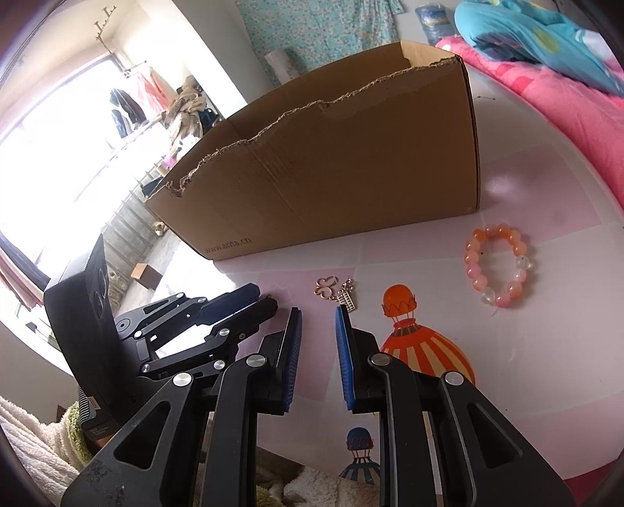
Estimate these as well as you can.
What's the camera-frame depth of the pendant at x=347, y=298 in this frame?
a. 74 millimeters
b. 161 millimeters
b
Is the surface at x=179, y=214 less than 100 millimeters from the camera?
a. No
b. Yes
a
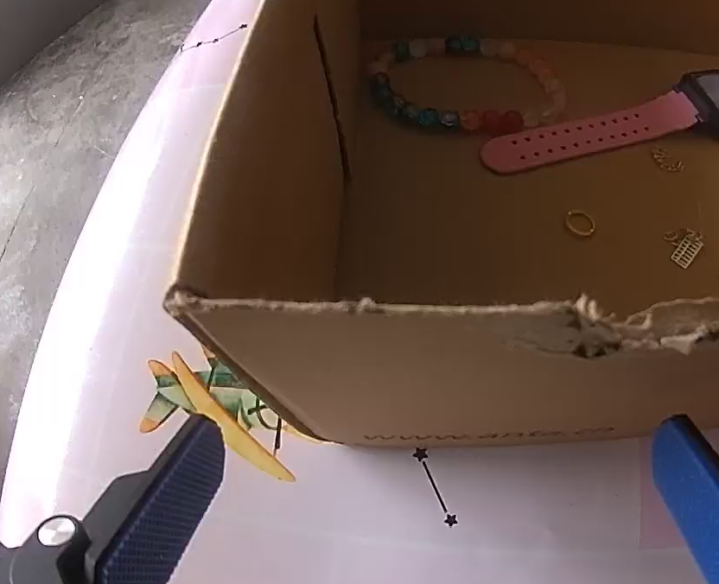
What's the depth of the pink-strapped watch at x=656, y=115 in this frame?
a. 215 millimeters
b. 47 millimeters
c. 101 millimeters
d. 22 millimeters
a
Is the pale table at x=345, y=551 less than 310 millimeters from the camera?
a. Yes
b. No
a
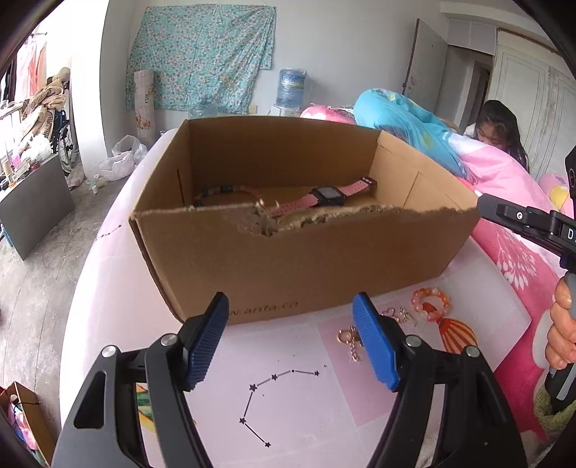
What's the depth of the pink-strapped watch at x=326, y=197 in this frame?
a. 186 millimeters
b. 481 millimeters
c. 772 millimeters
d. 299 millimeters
d
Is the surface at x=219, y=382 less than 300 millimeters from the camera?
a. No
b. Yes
b
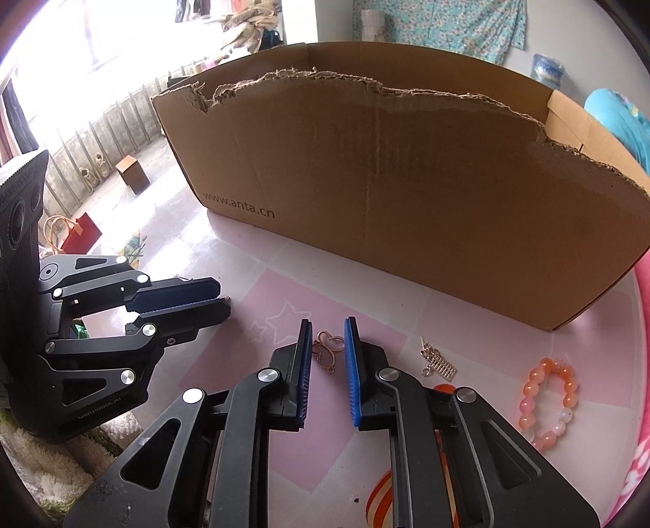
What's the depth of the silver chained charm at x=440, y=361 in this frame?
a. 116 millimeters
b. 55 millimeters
a
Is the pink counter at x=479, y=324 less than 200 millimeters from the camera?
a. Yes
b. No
a
